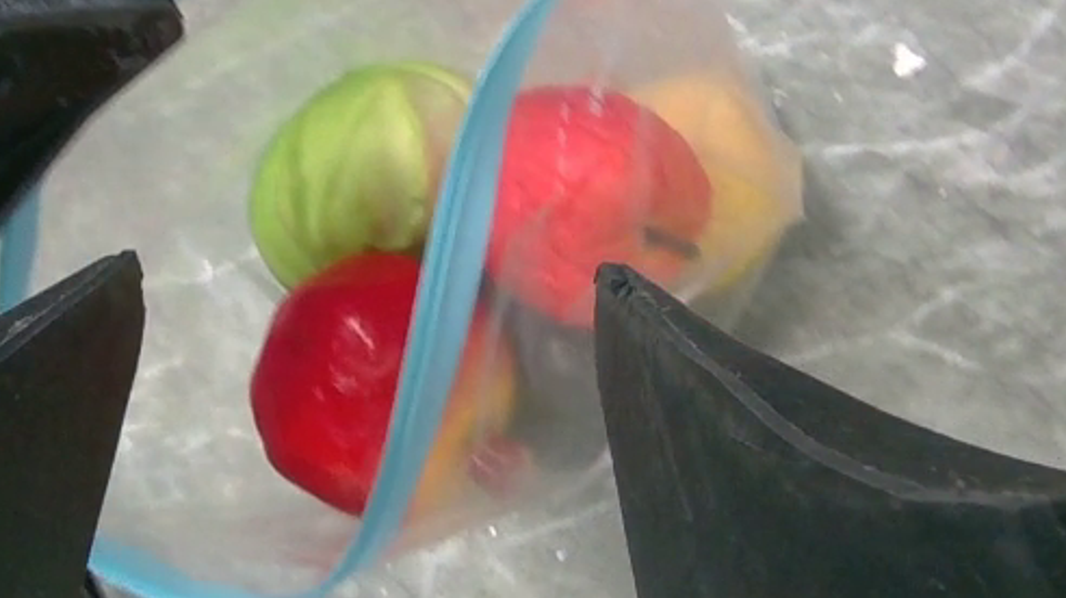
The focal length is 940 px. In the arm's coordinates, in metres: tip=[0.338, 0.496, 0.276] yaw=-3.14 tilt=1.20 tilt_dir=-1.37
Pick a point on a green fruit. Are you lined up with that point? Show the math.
Green fruit: at (352, 163)
Spot straight below the gripper: (435, 300)
Gap right in the image ≈ -0.067 m
Gap up in the image ≈ 0.057 m
Image right, in the arm's axes = (cos(yaw), sin(yaw)) = (cos(-3.14), sin(-3.14)) = (-1.000, -0.002)
Image up, in the arm's axes = (-sin(yaw), cos(yaw)) = (0.002, -1.000)
Move = gap right × image right + gap up × image up = -0.067 × (-1.000, -0.002) + 0.057 × (0.002, -1.000) = (0.067, -0.057) m
New position = tip + move = (0.338, 0.496) + (0.067, -0.057) = (0.405, 0.439) m
Distance to move = √(0.067² + (-0.057)²) = 0.088 m
Lined up (within 0.02 m)? 0.088 ≥ 0.02, so no
